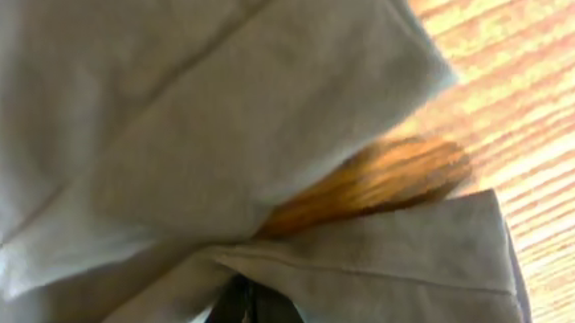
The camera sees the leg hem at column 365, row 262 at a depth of 10.3 cm.
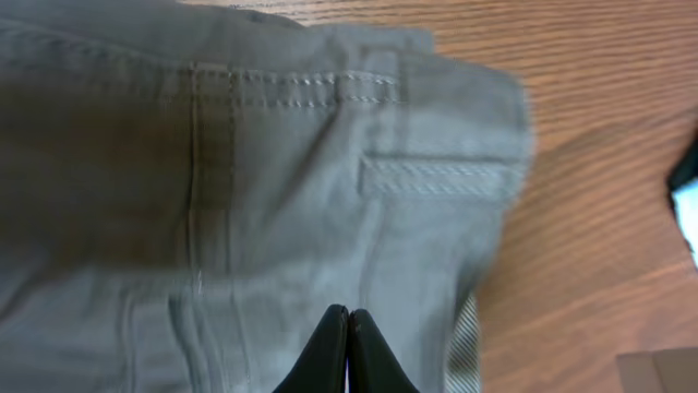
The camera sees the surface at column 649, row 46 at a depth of 21.7 cm.
